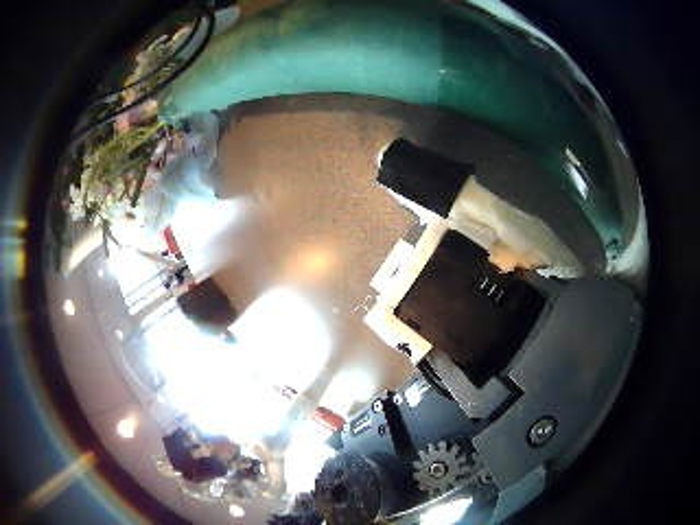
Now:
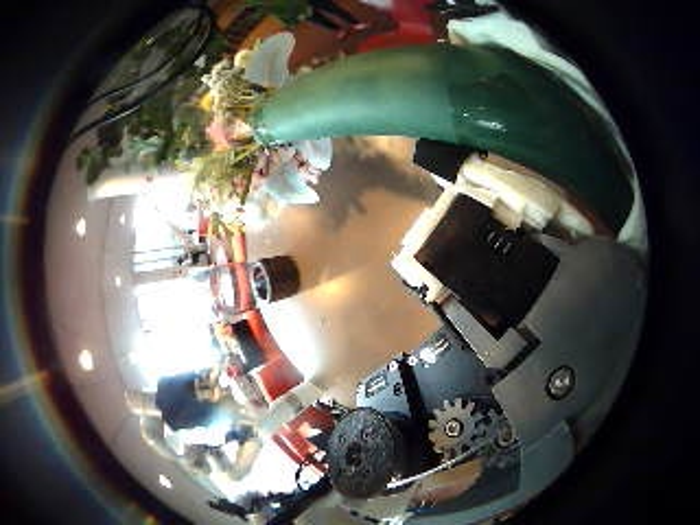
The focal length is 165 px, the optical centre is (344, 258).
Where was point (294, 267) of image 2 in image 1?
[218, 292]
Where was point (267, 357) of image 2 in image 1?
hidden
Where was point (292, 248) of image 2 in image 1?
[207, 267]
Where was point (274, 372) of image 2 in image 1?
hidden
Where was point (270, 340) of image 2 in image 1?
hidden
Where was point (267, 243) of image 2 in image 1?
[195, 263]
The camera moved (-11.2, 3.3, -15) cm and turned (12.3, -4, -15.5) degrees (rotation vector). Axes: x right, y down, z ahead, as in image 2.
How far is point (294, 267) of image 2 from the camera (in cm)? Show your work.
Match in image 1: (218, 292)
Lens distortion: too large to triangulate
Depth ≈ 42.1 cm
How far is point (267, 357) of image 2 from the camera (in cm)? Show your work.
Match in image 1: hidden, so can't triangulate
Depth ≈ 105.3 cm
